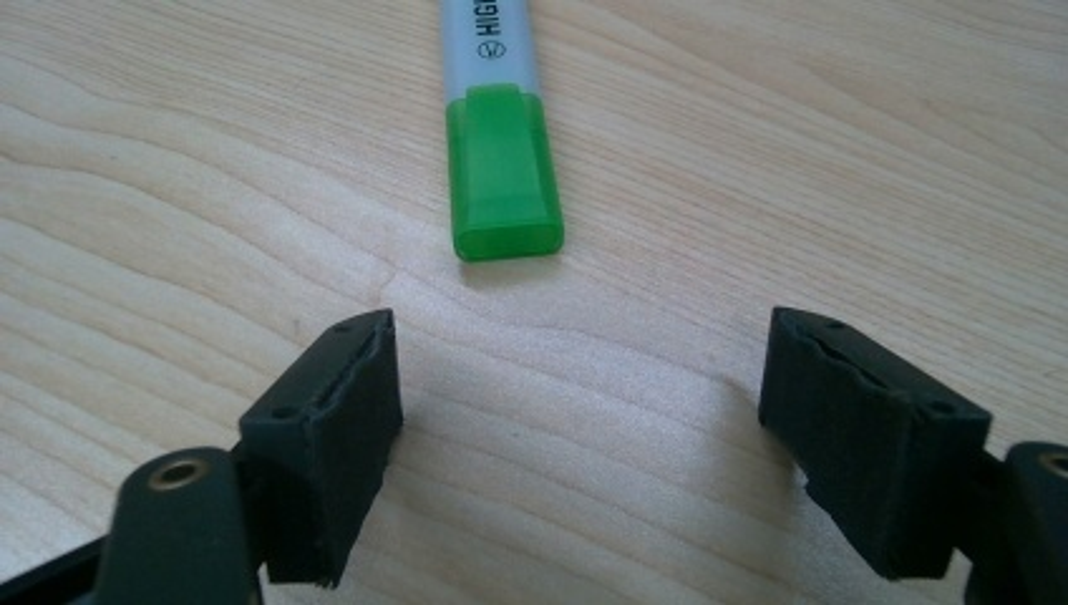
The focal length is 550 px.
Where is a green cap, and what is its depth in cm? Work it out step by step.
Position in the image: (502, 165)
Edges: (450, 175), (550, 166)
Apparent size = √((550 - 450)² + (175 - 166)²) = 100 px
Actual size ≈ 2.3 cm
Depth = focal length · actual size / apparent size = 550 · 2.3 / 100 = 12.7 cm
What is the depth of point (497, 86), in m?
0.134
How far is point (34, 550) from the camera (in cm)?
9.7
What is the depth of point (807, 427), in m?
0.079
